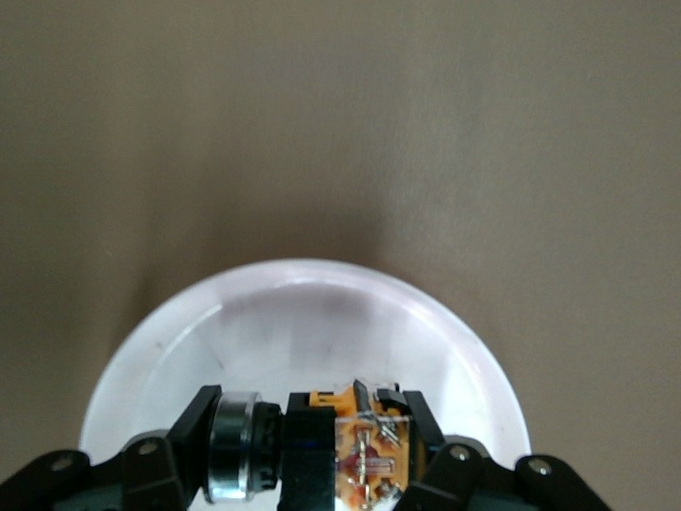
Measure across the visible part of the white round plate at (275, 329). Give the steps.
Real size ≈ 15.7 cm
Opposite edges: (110, 360), (497, 363)
Size in the image = √((497 - 110)² + (363 - 360)²) = 387 px
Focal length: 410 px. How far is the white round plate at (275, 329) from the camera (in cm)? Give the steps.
Distance from the camera = focal length × real size / size in the image = 410 × 15.7 / 387 = 16.6 cm
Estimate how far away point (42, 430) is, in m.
0.185
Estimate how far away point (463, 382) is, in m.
0.175
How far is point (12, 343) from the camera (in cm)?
18.1
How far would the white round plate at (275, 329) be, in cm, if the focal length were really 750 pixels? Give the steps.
Distance from the camera = focal length × real size / size in the image = 750 × 15.7 / 387 = 30.4 cm
